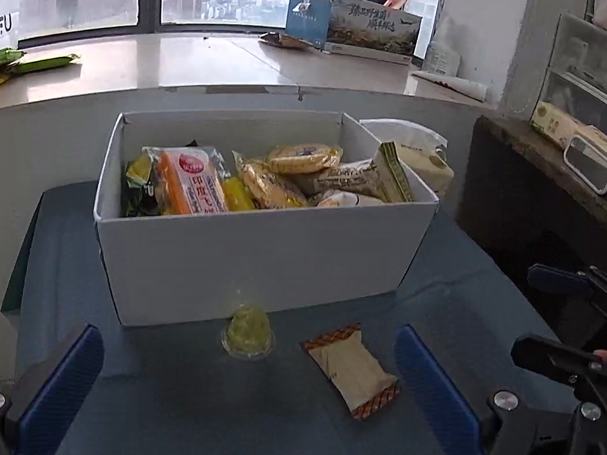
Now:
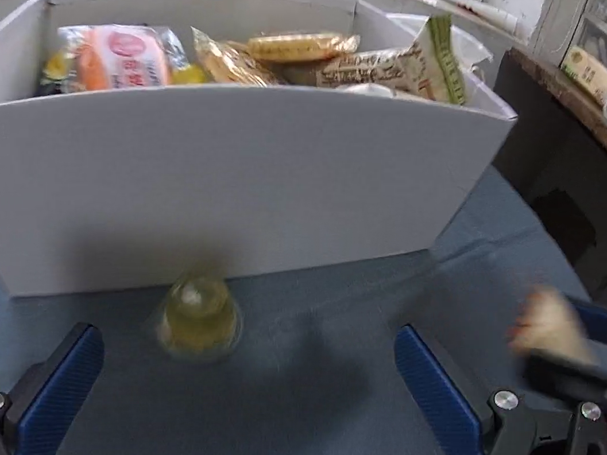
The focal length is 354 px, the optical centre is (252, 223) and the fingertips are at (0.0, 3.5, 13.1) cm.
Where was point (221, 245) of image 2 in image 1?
[261, 293]
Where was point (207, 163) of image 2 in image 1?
[256, 249]
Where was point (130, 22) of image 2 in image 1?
[186, 142]
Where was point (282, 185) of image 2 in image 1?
[296, 258]
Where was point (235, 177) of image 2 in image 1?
[270, 255]
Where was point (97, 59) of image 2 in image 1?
[175, 176]
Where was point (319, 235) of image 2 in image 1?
[319, 285]
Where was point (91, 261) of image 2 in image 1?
[184, 304]
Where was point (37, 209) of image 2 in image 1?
[161, 274]
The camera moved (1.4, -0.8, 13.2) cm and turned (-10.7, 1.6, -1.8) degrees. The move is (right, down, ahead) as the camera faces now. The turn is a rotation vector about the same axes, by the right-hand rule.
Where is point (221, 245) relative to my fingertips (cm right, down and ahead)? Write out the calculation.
Same point in image 1: (261, 293)
Lens distortion: small
With the camera's turn undone = (261, 293) rotated by (10.7, -1.6, 1.8) degrees = (250, 226)
Parallax in x = 250 - 221 = 29 px
Pixels from centre = 250 - 252 = -2 px
Depth = (focal length × move right - pixels from centre × move ahead) / parallax = (354 × 1.4 - (-2) × 13.2) / 29 = (495.6 - (-26.4)) / 29 = 522 / 29 = 18.0 cm
Right of the camera = (x - centre x) × depth / focal length = (221 - 252) × 18.0 / 354 = -1.6 cm
Down from the camera = (y - centre y) × depth / focal length = (245 - 223) × 18.0 / 354 = 1.1 cm
Offset = (right, down, depth) - fingertips = (-1.6, 1.1, 18.0) - (0.0, 3.5, 13.1) = (-1.6, -2.4, 4.9) cm
Between the fingers? no
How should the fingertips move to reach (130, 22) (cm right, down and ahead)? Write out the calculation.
Same point in image 1: (186, 142)
Lens distortion: too large to triangulate
Depth by eye ≈ 24.8 cm
Right of the camera ≈ -10.2 cm
Down from the camera ≈ -16.7 cm
Offset = (right, down, depth) - fingertips = (-10.2, -16.7, 24.8) - (0.0, 3.5, 13.1) = (-10.2, -20.2, 11.7) cm
Between the fingers? no
